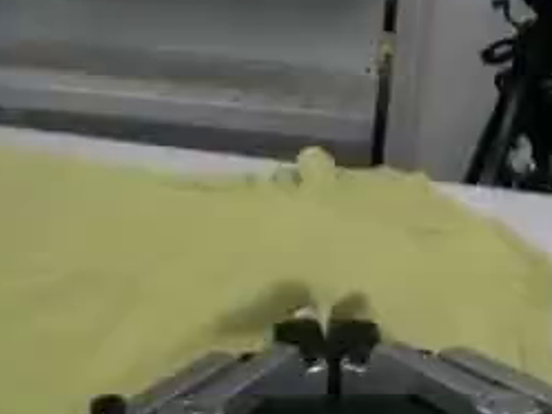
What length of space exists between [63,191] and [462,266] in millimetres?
295

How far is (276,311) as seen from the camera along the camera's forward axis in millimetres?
391

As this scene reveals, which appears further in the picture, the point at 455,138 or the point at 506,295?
the point at 455,138

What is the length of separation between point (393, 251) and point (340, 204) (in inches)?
3.51

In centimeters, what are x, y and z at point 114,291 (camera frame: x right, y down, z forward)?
(-8.9, 4.6, 41.2)

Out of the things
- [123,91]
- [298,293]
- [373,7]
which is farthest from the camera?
[373,7]

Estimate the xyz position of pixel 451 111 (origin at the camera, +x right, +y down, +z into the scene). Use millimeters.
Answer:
(380, -206, 1568)

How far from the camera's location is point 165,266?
0.442m

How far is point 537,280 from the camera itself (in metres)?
0.444

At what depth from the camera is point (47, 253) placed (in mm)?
453

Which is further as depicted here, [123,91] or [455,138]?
[455,138]

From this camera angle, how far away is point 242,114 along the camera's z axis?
113.9 centimetres

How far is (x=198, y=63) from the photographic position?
4.759ft

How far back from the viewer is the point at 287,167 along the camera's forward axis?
63.5 centimetres

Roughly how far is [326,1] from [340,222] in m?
1.000

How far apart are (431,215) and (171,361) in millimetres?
265

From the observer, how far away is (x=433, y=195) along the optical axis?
0.586m

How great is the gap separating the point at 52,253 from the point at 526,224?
0.334 m

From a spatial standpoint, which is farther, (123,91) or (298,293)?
(123,91)

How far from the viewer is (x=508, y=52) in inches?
50.40

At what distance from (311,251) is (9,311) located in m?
0.183

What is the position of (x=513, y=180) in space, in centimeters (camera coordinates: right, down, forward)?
(37.5, -4.2, 114.0)

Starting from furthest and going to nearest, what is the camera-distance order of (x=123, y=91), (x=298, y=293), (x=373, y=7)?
(x=373, y=7)
(x=123, y=91)
(x=298, y=293)
